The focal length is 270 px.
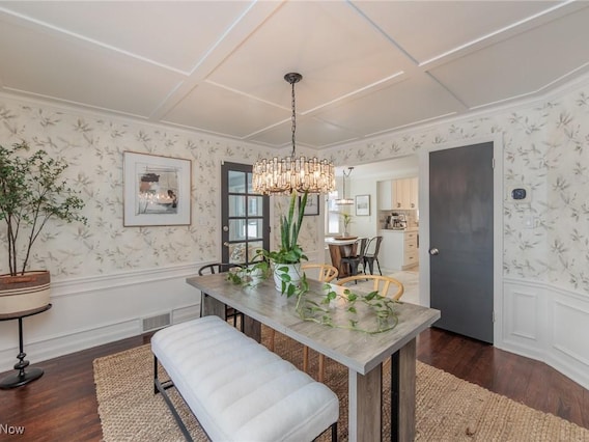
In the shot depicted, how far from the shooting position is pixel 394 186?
6902 mm

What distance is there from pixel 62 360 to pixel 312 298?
2426 millimetres

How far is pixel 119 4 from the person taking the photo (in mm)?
1371

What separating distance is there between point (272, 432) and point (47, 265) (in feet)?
8.89

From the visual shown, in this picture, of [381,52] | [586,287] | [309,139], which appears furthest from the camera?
[309,139]

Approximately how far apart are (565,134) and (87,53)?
365 centimetres

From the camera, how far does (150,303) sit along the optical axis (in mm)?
3151

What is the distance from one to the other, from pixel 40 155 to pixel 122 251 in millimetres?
1132

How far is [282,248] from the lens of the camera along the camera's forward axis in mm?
2043

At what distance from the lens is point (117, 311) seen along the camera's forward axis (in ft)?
9.65

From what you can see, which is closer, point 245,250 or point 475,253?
point 475,253

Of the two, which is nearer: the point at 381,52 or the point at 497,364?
the point at 381,52

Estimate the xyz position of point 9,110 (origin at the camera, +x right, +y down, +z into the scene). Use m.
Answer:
(-2.46, -0.95, 2.40)

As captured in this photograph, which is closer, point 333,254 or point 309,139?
point 309,139

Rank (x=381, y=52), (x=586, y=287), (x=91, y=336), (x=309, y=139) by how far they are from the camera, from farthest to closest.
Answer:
(x=309, y=139) → (x=91, y=336) → (x=586, y=287) → (x=381, y=52)

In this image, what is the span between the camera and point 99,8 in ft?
4.58

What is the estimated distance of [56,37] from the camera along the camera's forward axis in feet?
5.30

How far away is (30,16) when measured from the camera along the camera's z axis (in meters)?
1.45

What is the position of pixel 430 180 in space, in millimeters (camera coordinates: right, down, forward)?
(1593, -477, 3157)

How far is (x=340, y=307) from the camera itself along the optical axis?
171cm

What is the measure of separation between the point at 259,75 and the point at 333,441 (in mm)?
2307

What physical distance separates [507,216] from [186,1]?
3.10 meters

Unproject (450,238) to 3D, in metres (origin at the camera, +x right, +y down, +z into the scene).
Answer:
(1.74, 0.19, 3.01)
